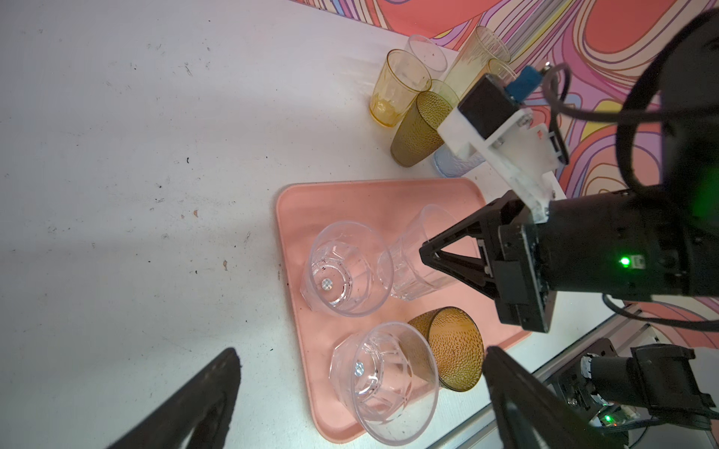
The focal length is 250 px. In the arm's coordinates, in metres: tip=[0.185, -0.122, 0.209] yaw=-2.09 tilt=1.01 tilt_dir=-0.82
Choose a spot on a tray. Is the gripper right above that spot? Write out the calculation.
Tray: at (383, 204)
Where the gripper would land: (278, 360)
Error right in the image ≈ 0.125 m
Error up in the image ≈ 0.196 m
Image right, in the arm's axes = (cos(yaw), sin(yaw)) = (cos(-2.09), sin(-2.09)) = (-0.496, -0.868)
Image up, in the arm's axes = (-sin(yaw), cos(yaw)) = (0.868, -0.496)
Move = error right × image right + error up × image up = 0.125 × (-0.496, -0.868) + 0.196 × (0.868, -0.496) = (0.108, -0.206) m
Goal = tip + move = (0.185, -0.122) + (0.108, -0.206) = (0.293, -0.328) m
Distance to move = √(0.108² + (-0.206)²) = 0.233 m
Lined up (within 0.02 m)? 0.233 ≥ 0.02, so no
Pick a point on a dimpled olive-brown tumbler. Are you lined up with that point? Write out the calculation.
Dimpled olive-brown tumbler: at (448, 328)
Where the gripper would land: (278, 360)
Error right in the image ≈ 0.153 m
Error up in the image ≈ 0.027 m
Image right, in the arm's axes = (cos(yaw), sin(yaw)) = (cos(-2.09), sin(-2.09)) = (-0.496, -0.868)
Image up, in the arm's axes = (-sin(yaw), cos(yaw)) = (0.868, -0.496)
Move = error right × image right + error up × image up = 0.153 × (-0.496, -0.868) + 0.027 × (0.868, -0.496) = (-0.052, -0.146) m
Goal = tip + move = (0.185, -0.122) + (-0.052, -0.146) = (0.133, -0.268) m
Distance to move = √((-0.052)² + (-0.146)²) = 0.155 m
Lined up (within 0.02 m)? 0.155 ≥ 0.02, so no
